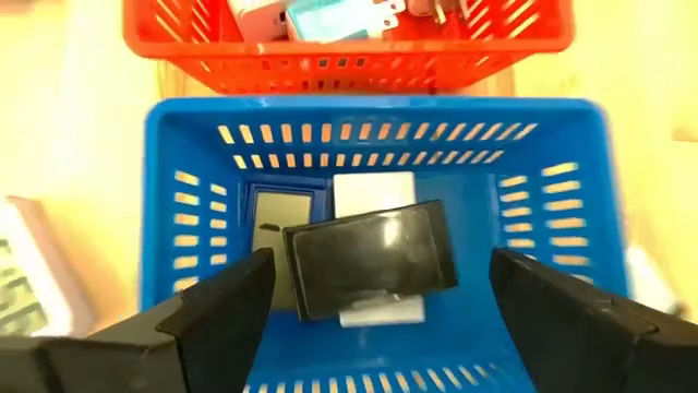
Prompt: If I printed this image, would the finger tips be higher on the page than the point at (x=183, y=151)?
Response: no

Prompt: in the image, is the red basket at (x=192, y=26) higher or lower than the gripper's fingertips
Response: higher

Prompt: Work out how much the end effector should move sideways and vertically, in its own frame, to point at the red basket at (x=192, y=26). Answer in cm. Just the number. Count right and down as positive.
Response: -7.6, -7.3

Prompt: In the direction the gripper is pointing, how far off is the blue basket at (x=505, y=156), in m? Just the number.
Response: 0.062

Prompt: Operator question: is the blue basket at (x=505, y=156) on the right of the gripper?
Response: yes

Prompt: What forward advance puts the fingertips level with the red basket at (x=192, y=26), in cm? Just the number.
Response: 6.2

